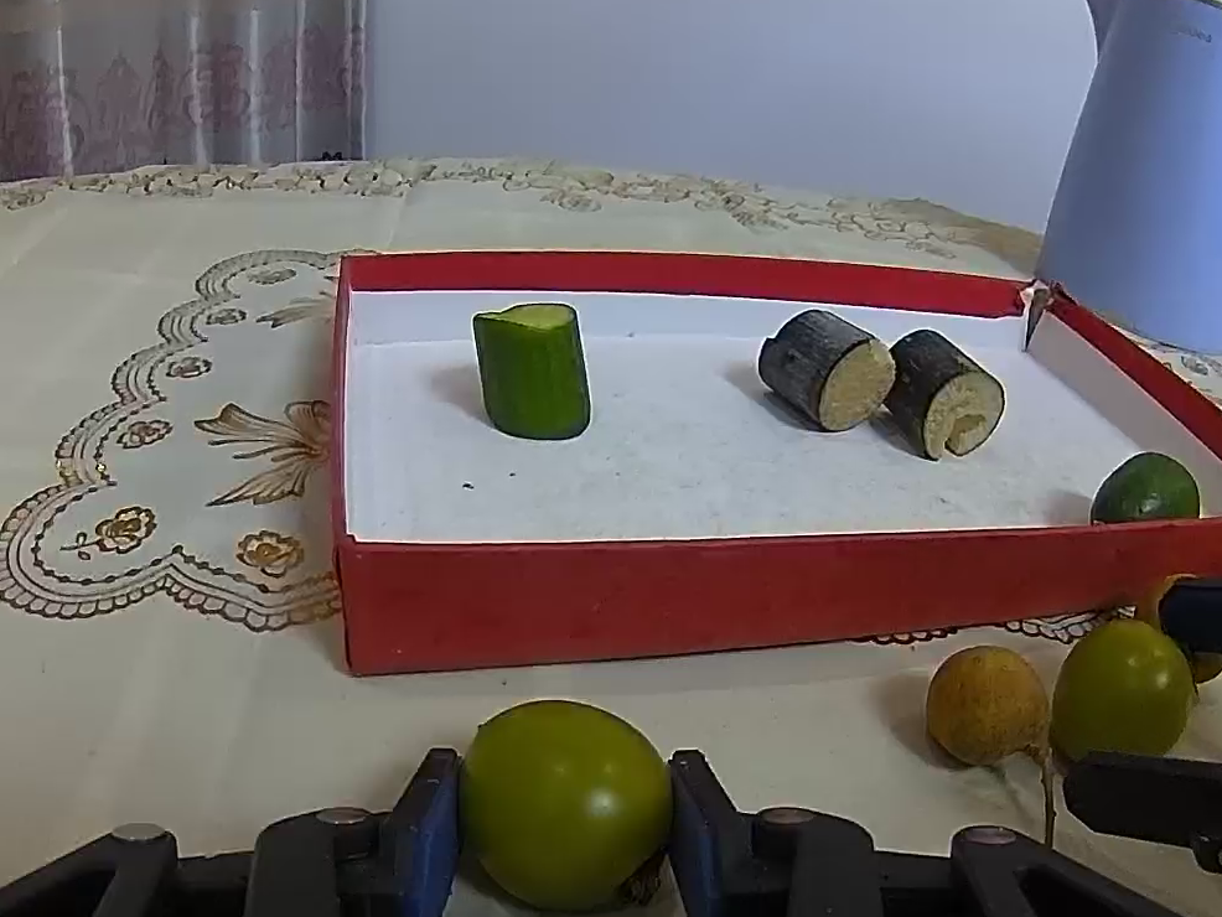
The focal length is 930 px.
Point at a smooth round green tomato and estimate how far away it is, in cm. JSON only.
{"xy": [568, 808], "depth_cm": 13.0}
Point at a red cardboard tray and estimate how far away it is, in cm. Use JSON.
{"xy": [650, 512], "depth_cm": 25.4}
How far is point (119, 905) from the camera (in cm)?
7.8
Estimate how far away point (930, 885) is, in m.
0.091
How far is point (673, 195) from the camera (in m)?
0.582
